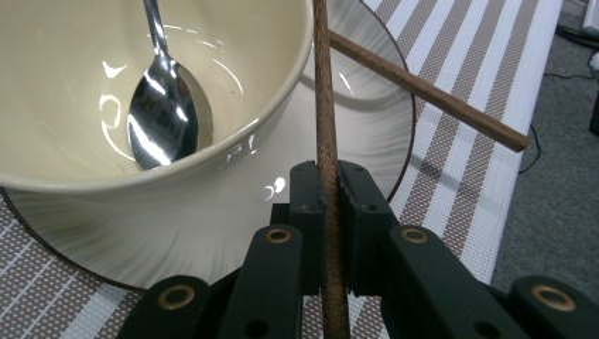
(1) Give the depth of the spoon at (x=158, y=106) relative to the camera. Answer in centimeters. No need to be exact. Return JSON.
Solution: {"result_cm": 12}
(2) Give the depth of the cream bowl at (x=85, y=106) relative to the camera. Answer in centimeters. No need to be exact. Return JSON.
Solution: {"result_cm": 14}
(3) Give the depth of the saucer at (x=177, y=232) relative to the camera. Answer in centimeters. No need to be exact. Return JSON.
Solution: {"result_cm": 13}
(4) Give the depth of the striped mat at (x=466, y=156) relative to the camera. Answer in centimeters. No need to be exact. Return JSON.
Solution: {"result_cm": 17}
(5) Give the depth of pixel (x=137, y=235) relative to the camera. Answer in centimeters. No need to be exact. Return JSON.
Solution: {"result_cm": 13}
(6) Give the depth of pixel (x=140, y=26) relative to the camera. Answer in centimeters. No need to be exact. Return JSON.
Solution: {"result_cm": 15}
